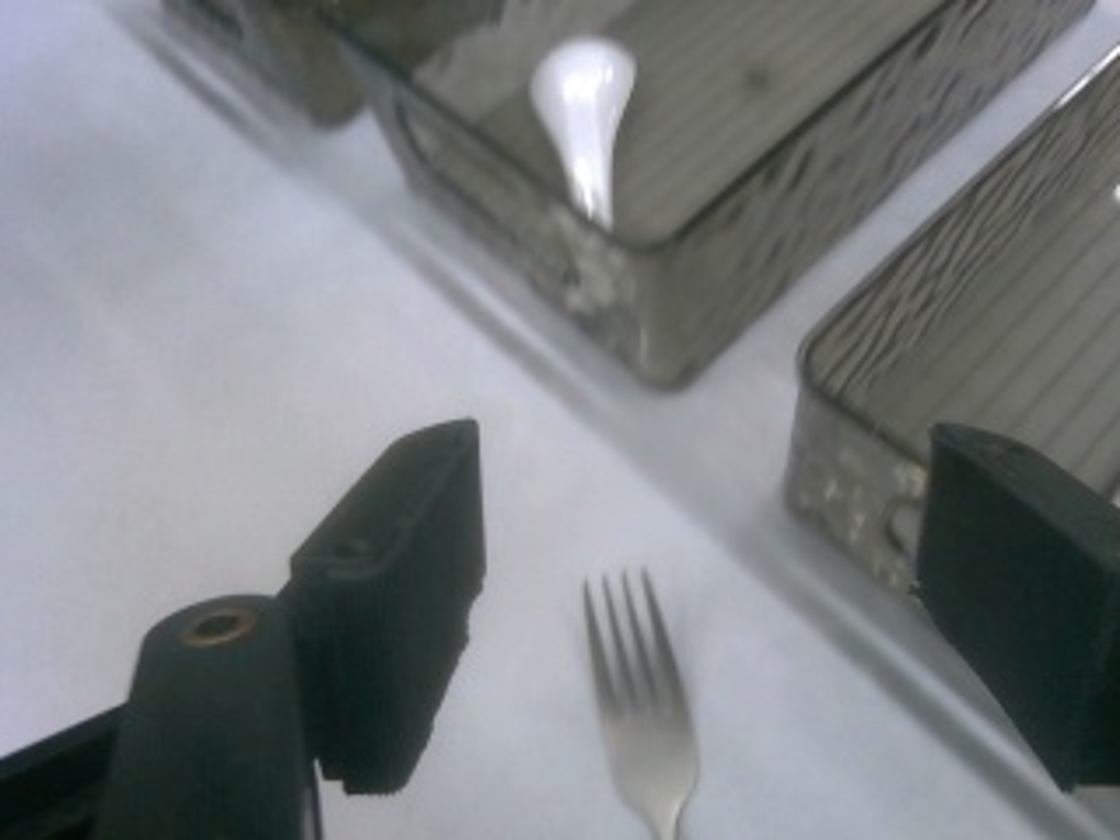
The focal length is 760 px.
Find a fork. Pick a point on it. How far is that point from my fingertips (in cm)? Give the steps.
Where the fingertips would meet: at (692, 464), depth ≈ 11.2 cm
Fork: at (645, 701), depth ≈ 21.0 cm
Forward = object depth − fingertip depth = 21.0 − 11.2 = 9.8 cm
Right of the fingertips ≈ -0.5 cm
Down from the fingertips ≈ 7.1 cm
Total distance = √(forward² + right² + down²) = √(9.8² + (-0.5)² + 7.1²) = 12.1 cm
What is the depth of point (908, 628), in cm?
21.2
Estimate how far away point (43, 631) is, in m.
0.235
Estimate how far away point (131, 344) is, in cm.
28.2
